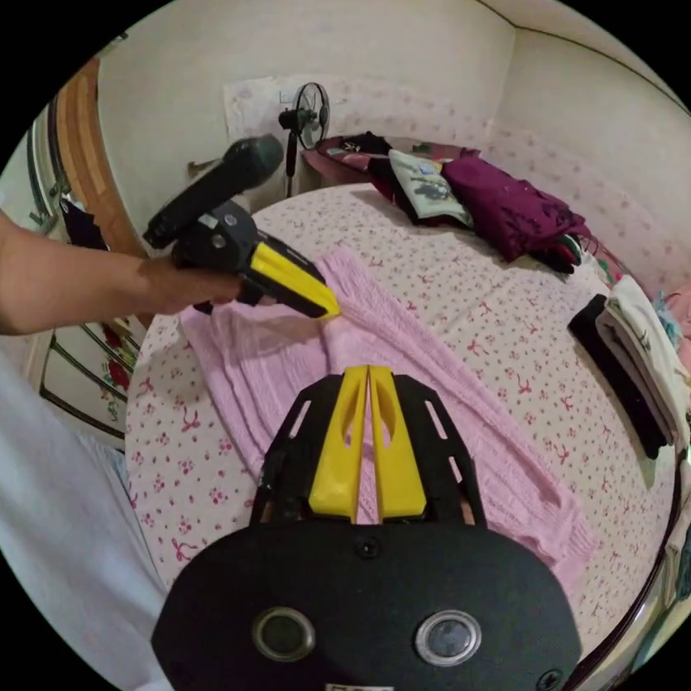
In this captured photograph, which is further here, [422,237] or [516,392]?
[422,237]

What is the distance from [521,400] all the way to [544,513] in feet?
0.540

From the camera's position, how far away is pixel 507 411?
25.9 cm

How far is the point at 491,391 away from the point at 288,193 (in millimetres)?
1820

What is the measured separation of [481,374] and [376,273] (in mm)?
250

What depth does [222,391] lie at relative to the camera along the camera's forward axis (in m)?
0.263

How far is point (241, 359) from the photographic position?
0.911ft

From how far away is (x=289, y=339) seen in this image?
0.956 ft

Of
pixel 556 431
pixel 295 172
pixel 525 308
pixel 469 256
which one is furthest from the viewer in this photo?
pixel 295 172

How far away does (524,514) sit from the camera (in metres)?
0.174

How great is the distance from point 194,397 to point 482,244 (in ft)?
2.295

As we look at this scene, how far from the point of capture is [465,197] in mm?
480

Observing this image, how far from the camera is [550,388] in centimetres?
28.0

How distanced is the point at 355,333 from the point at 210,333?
211 mm

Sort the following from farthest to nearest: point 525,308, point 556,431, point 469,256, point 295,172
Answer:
point 295,172 → point 469,256 → point 525,308 → point 556,431

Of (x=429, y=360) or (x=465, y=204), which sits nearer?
(x=429, y=360)

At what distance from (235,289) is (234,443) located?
169 millimetres

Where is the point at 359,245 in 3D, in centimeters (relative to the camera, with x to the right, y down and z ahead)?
(2.7, -21.2, 46.8)

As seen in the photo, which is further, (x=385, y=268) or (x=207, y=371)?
(x=385, y=268)

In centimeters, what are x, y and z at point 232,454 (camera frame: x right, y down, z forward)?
(-13.1, 12.0, 22.9)

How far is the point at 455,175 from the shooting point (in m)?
0.483

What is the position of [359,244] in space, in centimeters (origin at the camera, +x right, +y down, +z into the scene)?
(2.7, -21.5, 47.0)

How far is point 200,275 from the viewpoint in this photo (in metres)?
0.174
